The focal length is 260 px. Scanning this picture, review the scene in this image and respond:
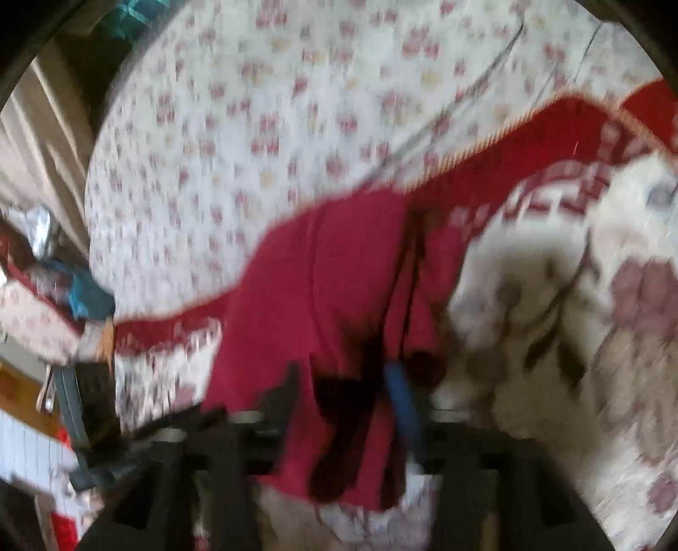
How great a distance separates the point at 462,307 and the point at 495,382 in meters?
0.063

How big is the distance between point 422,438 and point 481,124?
1.076ft

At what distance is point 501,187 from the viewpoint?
0.669ft

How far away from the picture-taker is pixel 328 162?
0.303 meters

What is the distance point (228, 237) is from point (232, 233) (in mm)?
12

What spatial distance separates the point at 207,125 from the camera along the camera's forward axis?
31.2cm

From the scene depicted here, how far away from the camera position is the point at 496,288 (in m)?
0.165

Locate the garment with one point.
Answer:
[322,297]

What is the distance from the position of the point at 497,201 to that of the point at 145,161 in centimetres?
59.4

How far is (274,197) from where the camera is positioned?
0.347 metres

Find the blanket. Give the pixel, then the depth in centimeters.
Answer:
[551,322], 12.2 centimeters

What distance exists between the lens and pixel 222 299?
17.40 inches

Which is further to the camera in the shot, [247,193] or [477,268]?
[247,193]

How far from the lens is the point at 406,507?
0.386 ft

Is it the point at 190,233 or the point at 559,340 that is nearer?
the point at 559,340

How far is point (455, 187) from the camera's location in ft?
0.820

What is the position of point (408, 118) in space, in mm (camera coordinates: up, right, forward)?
(215, 80, 247)

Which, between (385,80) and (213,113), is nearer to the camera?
(385,80)

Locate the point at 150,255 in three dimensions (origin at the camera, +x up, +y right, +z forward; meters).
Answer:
(0.108, -0.460, 0.503)
